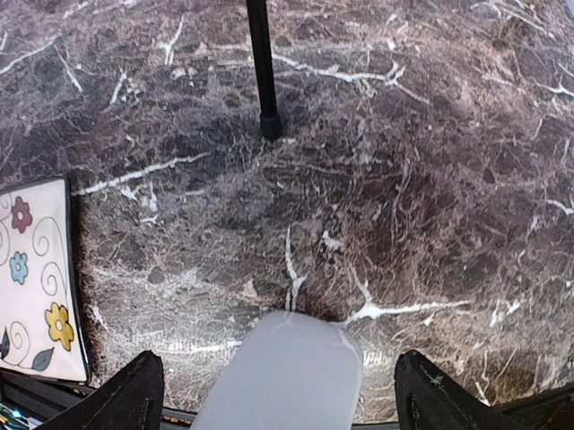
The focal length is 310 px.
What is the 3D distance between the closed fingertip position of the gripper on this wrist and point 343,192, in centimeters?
18.9

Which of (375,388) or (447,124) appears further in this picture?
(447,124)

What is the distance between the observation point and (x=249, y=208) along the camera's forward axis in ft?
0.85

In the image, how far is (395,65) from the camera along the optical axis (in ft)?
0.90

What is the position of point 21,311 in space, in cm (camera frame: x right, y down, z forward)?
(-28.1, 10.4, 24.4)

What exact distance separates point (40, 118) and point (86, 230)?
6.52 inches

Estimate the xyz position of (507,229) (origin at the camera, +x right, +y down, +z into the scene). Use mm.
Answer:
(228, 14, 249)

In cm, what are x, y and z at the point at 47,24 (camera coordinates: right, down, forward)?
(-34.4, -28.4, 30.3)

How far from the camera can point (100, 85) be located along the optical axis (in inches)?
11.11

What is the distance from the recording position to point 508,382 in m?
0.23

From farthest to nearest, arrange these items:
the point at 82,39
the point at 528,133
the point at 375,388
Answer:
the point at 82,39 > the point at 528,133 > the point at 375,388

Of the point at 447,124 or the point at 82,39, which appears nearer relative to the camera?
the point at 447,124

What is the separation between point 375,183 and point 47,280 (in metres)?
0.33

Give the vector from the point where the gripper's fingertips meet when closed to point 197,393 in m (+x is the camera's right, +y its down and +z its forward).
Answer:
(-0.074, 0.109, 0.147)

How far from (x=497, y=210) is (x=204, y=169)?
0.28 metres

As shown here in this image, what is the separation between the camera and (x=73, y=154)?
10.75 inches

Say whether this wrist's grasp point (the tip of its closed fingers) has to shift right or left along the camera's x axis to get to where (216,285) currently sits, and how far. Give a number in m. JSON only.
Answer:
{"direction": "left", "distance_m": 0.053}

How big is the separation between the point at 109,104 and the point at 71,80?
82 mm

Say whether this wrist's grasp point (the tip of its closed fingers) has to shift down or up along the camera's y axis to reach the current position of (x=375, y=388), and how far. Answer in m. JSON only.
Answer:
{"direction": "down", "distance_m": 0.102}

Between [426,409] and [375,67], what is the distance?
0.960 ft

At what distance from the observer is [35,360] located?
0.759 feet

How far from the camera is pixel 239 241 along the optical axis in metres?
0.26

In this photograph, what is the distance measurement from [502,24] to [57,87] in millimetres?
578

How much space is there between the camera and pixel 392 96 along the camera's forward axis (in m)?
0.27

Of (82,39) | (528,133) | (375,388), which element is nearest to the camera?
(375,388)

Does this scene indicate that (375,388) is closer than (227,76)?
Yes

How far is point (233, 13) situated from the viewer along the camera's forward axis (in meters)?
0.29
